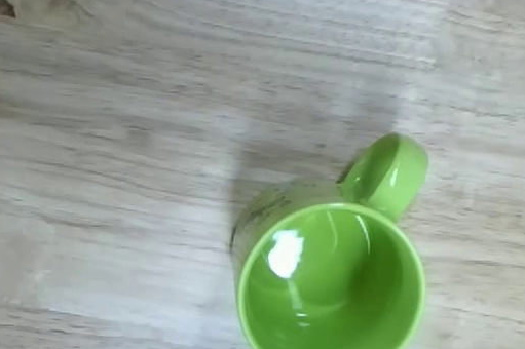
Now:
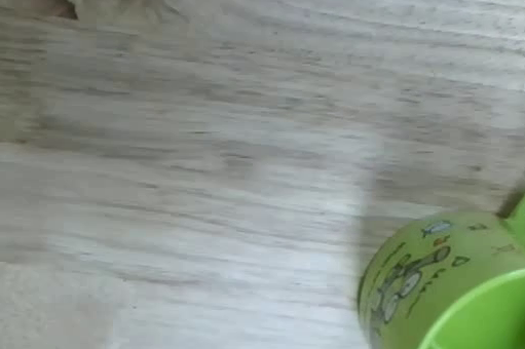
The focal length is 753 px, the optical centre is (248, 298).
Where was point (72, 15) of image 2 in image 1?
[11, 14]
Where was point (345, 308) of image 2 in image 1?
[221, 251]
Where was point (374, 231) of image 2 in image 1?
[243, 191]
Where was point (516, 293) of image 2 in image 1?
[349, 245]
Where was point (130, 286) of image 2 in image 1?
[52, 228]
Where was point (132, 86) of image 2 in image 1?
[56, 70]
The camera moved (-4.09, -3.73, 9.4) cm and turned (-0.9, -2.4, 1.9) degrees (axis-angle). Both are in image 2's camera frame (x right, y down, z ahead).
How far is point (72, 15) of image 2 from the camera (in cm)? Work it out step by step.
Match in image 1: (11, 14)
Lens distortion: small
Without the rotation = (11, 14) rotated by (0.9, 2.4, -1.9) degrees = (35, 12)
Parallax in x = 35 - 72 = -37 px
Pixels from centre = 35 - 248 = -213 px
Depth = (focal length * move right - pixels from centre * move ahead) / parallax = (753 * (-4.09) - (-213) * 9.4) / (-37) = (-3079.77 - (-2002.2)) / (-37) = -1077.57 / (-37) = 29.1 cm
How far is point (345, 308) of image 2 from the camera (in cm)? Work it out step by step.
Match in image 1: (221, 251)
Lens distortion: small
Without the rotation = (221, 251) rotated by (0.9, 2.4, -1.9) degrees = (251, 240)
Parallax in x = 251 - 345 = -94 px
Pixels from centre = 251 - 248 = 3 px
Depth = (focal length * move right - pixels from centre * move ahead) / parallax = (753 * (-4.09) - 3 * 9.4) / (-94) = (-3079.77 - 28.2) / (-94) = -3107.97 / (-94) = 33.1 cm
